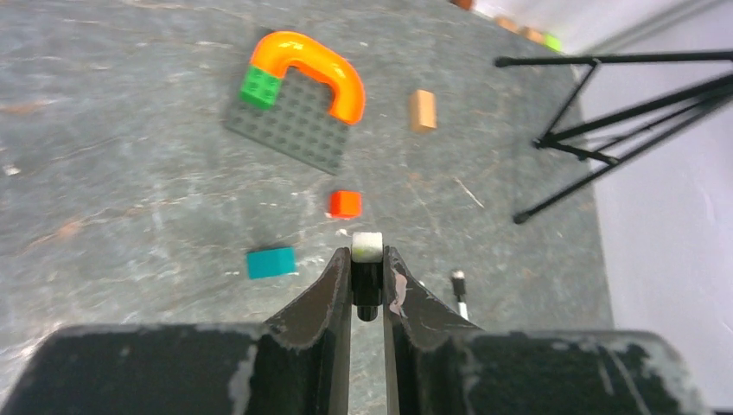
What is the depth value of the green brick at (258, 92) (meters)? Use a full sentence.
The camera sees the green brick at (258, 92) at a depth of 0.363 meters.
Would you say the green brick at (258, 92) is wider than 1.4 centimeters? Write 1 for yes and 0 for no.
1
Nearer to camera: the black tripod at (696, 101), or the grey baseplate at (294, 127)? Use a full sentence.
When the black tripod at (696, 101) and the grey baseplate at (294, 127) are compared by distance to the camera, the closer is the grey baseplate.
